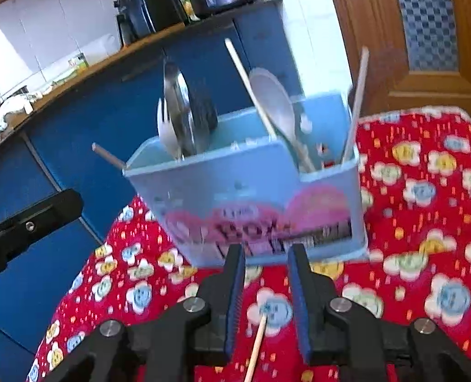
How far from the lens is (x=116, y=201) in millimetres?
701

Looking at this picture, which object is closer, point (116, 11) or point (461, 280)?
point (461, 280)

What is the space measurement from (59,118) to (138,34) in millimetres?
561

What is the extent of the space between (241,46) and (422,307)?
42.63 inches

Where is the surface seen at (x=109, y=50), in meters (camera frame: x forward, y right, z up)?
(1.048, -0.580, 0.617)

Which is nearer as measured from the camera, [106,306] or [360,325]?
[360,325]

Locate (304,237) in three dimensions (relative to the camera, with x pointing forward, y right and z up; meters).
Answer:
(0.232, 0.058, -0.041)

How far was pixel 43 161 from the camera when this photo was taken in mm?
531

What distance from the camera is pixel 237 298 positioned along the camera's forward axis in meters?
0.09

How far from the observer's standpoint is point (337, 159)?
0.24 m

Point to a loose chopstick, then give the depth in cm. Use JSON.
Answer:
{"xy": [247, 380], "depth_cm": 18.0}

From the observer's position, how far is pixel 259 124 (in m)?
0.24

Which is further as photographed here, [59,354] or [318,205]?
[59,354]

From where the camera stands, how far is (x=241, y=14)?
97.6 centimetres

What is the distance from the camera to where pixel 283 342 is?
200mm

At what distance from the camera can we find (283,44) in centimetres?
124.9

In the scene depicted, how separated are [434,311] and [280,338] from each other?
0.12 meters

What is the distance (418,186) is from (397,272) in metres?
0.13
